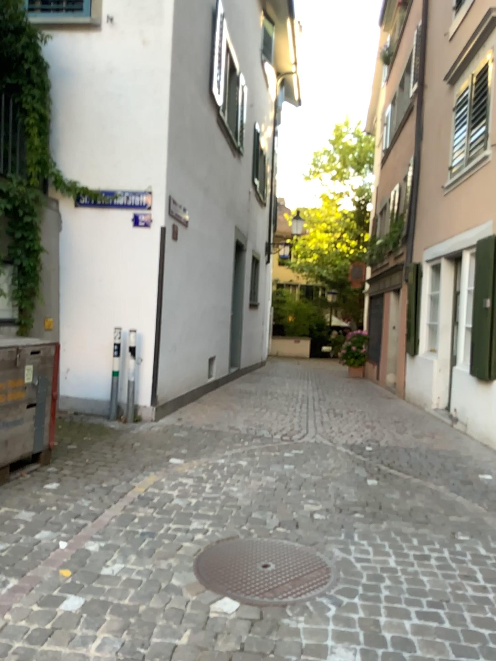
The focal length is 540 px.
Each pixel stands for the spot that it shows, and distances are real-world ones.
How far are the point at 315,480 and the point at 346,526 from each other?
0.90m

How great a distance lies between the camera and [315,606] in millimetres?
2359

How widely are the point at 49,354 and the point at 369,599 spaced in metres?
2.75

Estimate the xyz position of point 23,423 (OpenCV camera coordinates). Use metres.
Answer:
(-1.59, 0.71, 3.87)

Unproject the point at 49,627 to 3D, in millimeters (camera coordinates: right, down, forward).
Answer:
(-767, 1179, 2111)

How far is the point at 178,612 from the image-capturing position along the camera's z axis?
226 cm

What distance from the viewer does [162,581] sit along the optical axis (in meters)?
2.51

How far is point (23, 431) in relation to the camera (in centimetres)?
387

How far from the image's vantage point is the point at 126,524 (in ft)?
10.3

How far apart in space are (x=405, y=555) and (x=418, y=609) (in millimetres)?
559

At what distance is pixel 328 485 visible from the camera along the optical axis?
160 inches

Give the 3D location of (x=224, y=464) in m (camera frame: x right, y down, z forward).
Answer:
(-0.18, 1.17, 4.49)

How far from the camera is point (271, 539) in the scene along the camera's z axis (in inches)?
120

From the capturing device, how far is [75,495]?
11.7 ft

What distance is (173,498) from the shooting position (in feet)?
11.8
